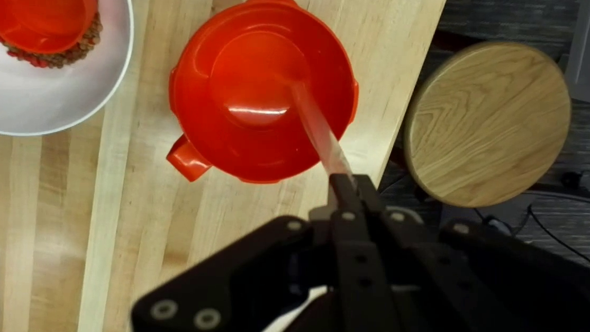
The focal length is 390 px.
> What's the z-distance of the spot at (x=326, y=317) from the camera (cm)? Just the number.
8.7
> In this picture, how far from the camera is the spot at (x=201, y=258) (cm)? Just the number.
42.9
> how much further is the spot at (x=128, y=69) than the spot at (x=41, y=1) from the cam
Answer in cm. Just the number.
5.5
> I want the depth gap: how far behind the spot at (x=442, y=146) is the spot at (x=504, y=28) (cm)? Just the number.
58.7
